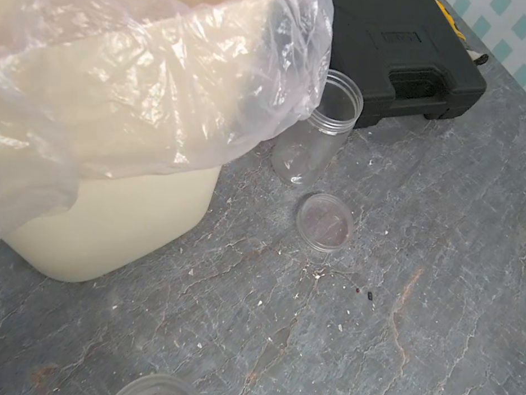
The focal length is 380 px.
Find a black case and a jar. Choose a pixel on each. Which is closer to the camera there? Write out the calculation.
Black case: at (398, 49), depth ≈ 51.1 cm
Jar: at (308, 144), depth ≈ 38.8 cm
Compare the depths: 38.8 < 51.1
Closer to the camera: jar
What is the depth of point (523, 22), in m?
0.67
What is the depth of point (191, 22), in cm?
15.3
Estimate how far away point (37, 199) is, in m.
0.17
